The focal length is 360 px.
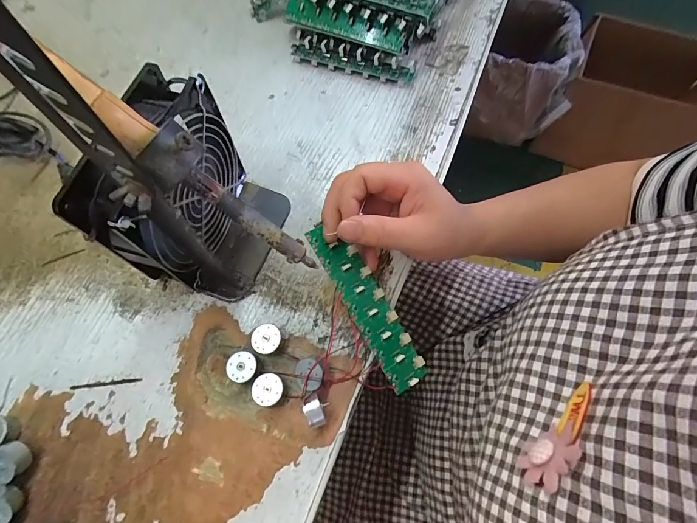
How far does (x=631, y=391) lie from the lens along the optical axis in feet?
0.584

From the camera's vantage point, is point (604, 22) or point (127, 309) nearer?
point (127, 309)

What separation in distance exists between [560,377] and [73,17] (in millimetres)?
629

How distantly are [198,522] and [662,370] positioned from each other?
0.957 ft

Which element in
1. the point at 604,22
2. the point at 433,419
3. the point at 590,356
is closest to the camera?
the point at 590,356

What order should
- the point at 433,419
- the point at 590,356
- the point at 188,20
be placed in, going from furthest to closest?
the point at 188,20 > the point at 433,419 > the point at 590,356

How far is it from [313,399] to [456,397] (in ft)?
0.487

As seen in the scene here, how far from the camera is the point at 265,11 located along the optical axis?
428 millimetres

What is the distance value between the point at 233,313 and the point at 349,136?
20.7 cm

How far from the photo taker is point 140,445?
10.43 inches

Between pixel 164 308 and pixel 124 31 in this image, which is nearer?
pixel 164 308

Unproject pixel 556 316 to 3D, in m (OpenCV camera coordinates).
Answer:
(0.139, 0.037, 0.243)

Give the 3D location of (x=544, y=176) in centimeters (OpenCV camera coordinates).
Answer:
(71.2, -31.0, 132.2)

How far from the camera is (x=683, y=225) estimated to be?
21.4cm

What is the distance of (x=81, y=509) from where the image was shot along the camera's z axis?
0.250 m

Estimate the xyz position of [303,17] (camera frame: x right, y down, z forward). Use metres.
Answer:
(-0.050, -0.272, 0.405)

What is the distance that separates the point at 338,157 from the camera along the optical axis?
36.0 centimetres

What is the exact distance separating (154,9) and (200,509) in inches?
20.57

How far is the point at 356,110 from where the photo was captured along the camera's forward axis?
15.01 inches

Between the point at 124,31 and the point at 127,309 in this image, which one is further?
the point at 124,31

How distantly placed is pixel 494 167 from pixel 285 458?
4.026 ft

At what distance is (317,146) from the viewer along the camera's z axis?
1.189 feet

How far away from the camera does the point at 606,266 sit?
240 mm
